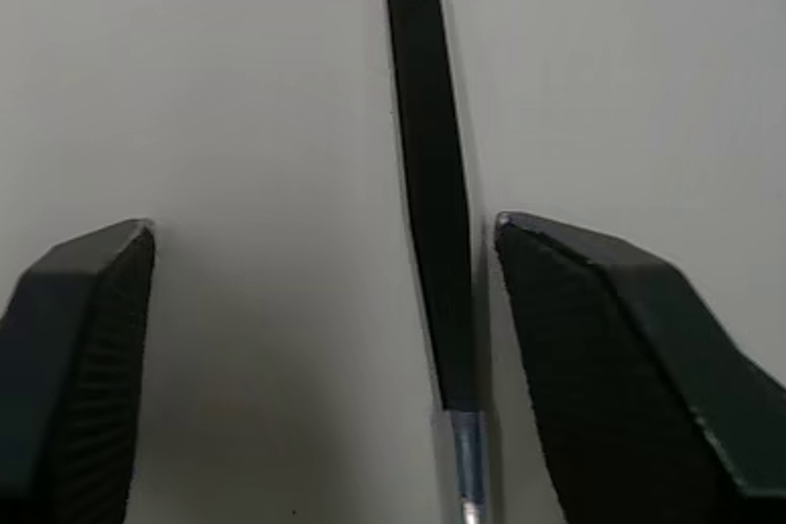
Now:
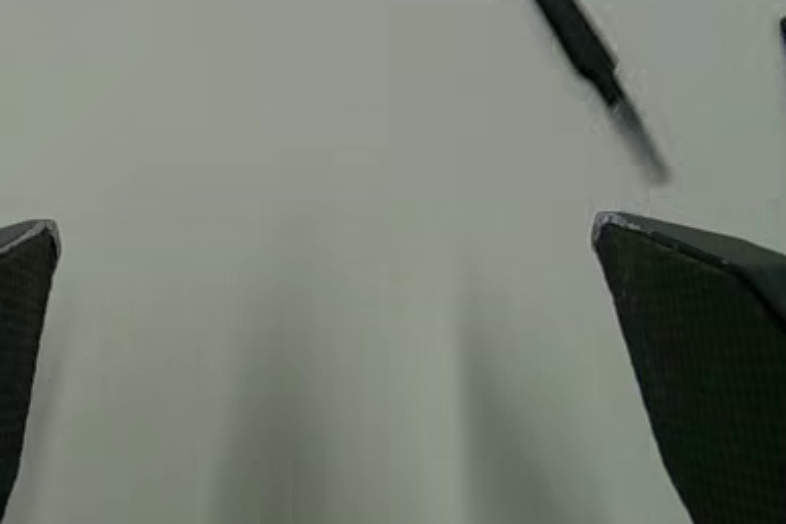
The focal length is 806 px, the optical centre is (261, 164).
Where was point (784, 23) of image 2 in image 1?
out of view
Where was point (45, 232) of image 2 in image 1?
on the gripper
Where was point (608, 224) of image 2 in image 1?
on the gripper
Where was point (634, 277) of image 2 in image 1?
on the gripper
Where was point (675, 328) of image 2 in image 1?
on the gripper
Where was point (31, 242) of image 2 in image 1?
on the gripper
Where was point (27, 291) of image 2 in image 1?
on the gripper
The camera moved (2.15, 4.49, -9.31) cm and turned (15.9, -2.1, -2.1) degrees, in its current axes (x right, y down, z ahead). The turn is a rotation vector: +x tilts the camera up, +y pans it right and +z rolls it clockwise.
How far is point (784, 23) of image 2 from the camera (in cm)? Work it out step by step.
Match in image 1: out of view, so can't triangulate
Depth by eye: about 20.9 cm
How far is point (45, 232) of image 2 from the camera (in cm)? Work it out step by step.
Match in image 1: it moves with the camera, so can't triangulate
Depth by eye: about 10.2 cm
